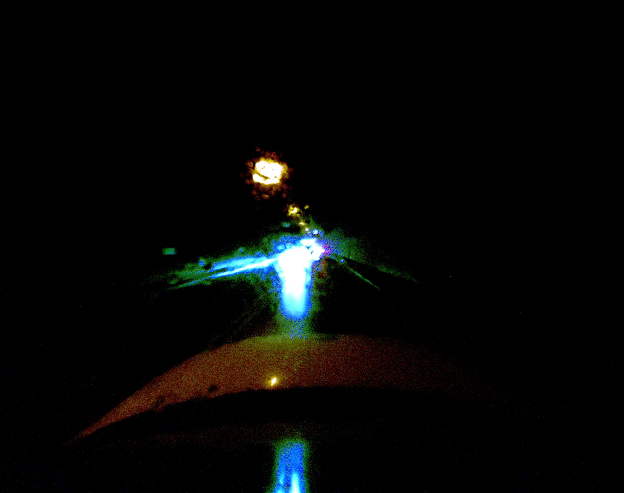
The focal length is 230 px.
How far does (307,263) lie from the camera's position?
2867 centimetres

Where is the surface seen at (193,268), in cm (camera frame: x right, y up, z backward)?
(-668, -124, -1268)

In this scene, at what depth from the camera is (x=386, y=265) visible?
1183 cm

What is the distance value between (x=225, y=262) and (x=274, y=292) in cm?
979

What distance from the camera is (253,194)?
1519 centimetres

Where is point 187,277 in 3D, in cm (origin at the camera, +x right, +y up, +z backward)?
(-634, -159, -1147)

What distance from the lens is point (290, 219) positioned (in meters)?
30.6

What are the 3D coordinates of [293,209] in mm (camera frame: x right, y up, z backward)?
(-2087, 3244, -21418)

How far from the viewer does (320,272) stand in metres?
28.6

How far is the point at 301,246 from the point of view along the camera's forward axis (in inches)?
1318

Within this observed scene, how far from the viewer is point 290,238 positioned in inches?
2833

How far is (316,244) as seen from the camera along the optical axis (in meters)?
28.7

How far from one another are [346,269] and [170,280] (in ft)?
31.8

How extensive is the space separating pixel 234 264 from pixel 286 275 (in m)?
7.94

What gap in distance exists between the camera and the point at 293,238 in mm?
72237
